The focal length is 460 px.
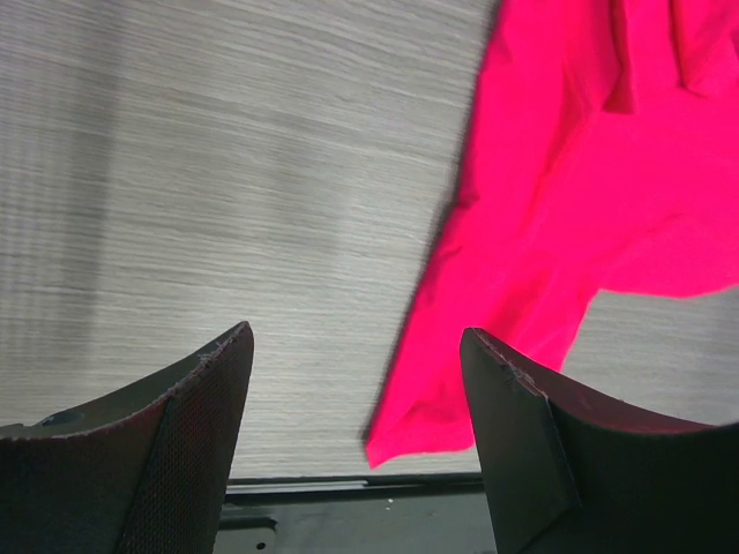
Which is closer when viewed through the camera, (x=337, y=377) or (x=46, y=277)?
(x=46, y=277)

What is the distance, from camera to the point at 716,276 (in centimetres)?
38.1

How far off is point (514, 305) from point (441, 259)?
70mm

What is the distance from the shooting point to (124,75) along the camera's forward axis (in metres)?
0.219

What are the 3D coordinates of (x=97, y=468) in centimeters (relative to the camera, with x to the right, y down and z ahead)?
(-3.7, 2.5, 6.0)

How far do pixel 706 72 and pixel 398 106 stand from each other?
22.9 cm

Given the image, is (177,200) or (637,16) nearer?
(177,200)

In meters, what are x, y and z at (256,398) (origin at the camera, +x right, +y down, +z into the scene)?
(-0.072, 0.076, 0.287)

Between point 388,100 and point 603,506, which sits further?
point 388,100

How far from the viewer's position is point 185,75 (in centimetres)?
22.7

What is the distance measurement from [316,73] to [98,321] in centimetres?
18.0

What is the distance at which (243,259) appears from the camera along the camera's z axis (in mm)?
261

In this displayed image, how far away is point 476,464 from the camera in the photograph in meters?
0.360

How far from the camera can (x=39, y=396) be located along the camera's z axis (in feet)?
0.809

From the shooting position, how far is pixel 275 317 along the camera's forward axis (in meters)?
0.276

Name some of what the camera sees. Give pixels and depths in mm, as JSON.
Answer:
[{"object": "shirt", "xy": [577, 195], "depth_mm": 315}]

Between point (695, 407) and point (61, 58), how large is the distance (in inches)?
21.77

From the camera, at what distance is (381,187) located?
27.5 centimetres
